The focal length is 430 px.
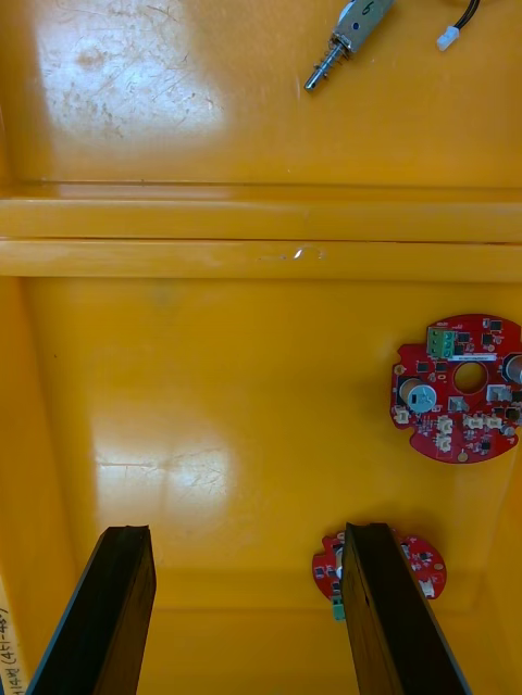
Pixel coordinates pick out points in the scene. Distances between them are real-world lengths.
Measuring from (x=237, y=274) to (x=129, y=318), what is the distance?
0.323ft

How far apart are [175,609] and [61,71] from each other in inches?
14.26

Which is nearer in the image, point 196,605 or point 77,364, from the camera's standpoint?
point 77,364

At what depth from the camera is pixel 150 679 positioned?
0.299 metres

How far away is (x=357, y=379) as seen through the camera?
0.257m

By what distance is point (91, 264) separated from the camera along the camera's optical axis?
17.1cm

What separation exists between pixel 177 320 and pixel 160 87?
0.391 ft

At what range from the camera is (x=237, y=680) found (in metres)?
0.296

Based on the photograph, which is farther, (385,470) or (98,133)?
(385,470)

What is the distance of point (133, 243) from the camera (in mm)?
168

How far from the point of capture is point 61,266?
17.2cm

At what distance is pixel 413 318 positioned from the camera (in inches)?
9.62

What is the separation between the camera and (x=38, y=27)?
0.198m

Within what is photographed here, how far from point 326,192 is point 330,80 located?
2.06 inches

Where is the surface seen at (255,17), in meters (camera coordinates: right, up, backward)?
(0.002, 0.148, -0.196)

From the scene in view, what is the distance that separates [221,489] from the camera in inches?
11.27

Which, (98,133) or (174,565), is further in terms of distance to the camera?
(174,565)

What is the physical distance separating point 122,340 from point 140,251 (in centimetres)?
9.4

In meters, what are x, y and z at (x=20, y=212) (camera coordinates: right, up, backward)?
(-0.089, 0.048, -0.164)

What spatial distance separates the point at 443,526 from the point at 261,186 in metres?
0.259

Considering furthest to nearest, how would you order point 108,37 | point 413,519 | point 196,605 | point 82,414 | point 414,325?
point 196,605, point 413,519, point 82,414, point 414,325, point 108,37

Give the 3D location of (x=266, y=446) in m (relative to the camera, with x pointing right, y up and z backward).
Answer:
(0.010, -0.071, -0.274)

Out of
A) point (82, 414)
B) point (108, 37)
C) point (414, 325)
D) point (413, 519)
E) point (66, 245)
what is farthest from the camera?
point (413, 519)
